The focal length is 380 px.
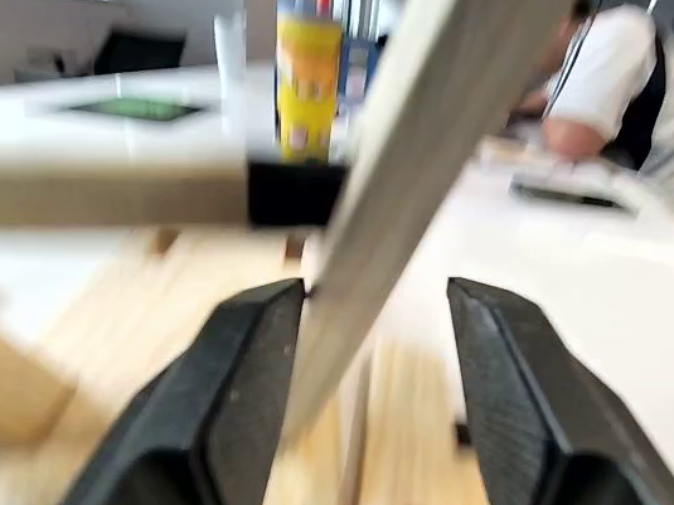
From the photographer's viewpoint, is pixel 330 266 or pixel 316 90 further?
pixel 316 90

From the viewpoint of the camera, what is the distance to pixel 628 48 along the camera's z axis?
29.76 inches

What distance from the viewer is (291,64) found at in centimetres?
51.2

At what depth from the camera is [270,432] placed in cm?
7.3

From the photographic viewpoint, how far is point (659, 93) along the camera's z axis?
770 millimetres

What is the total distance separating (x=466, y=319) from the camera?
80mm

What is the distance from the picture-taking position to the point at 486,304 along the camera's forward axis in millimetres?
71

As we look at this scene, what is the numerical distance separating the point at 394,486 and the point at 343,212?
0.402 feet

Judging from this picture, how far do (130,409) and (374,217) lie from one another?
0.059 m

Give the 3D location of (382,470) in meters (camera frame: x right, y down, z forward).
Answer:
(0.019, 0.093, 0.157)

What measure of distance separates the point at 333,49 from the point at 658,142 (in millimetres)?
766

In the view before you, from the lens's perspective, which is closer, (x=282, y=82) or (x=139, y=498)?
(x=139, y=498)

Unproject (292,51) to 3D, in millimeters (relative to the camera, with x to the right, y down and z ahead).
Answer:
(-54, -252, 503)

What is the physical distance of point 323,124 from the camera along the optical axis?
0.538m

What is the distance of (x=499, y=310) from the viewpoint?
0.223ft

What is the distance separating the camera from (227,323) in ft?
0.227

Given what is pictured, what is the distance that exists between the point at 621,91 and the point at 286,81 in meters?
0.678

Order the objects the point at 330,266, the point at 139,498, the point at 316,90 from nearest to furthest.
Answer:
the point at 139,498 → the point at 330,266 → the point at 316,90

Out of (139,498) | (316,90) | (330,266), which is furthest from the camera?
(316,90)

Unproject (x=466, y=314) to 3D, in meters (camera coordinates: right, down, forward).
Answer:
(0.028, 0.013, 0.080)

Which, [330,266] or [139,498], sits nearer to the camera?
[139,498]

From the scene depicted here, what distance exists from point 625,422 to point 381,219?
0.058m
